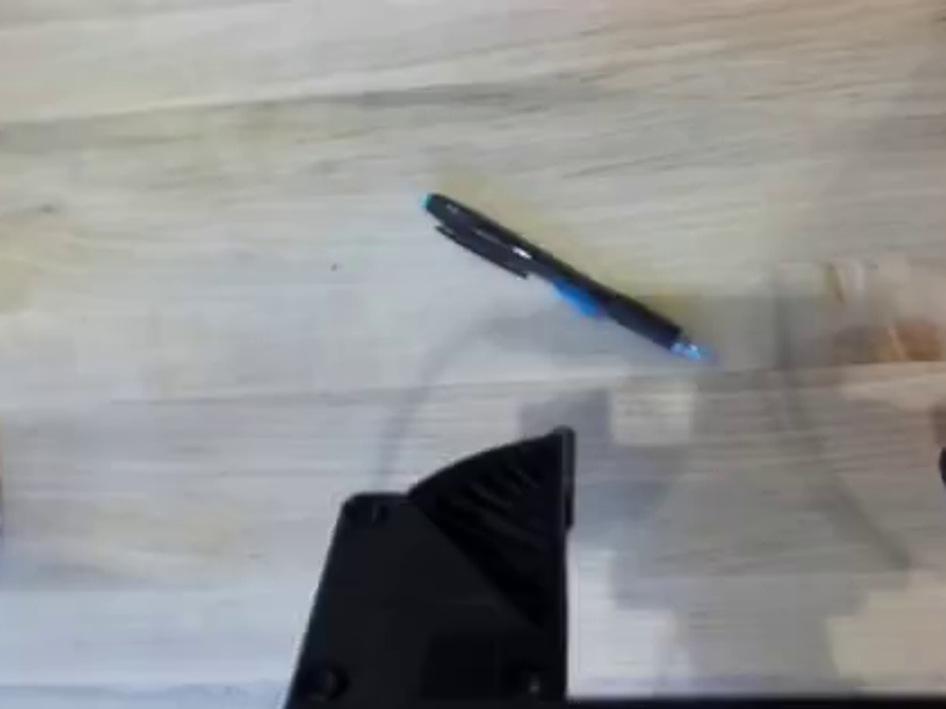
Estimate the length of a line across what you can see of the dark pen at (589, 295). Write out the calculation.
Physical size ≈ 14.5 cm
Edge pixels: (426, 205), (706, 360)
Size in pixels = √((706 − 426)² + (360 − 205)²) = 320 px
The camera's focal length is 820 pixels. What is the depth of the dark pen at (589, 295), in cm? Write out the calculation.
Depth = focal length × physical size / size in pixels = 820 × 14.5 / 320 = 37.2 cm
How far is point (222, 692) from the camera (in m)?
0.390
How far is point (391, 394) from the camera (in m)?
0.380
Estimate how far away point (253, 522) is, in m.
0.387
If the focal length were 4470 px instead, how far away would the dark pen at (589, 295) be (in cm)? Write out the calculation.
Depth = focal length × physical size / size in pixels = 4470 × 14.5 / 320 = 202.5 cm
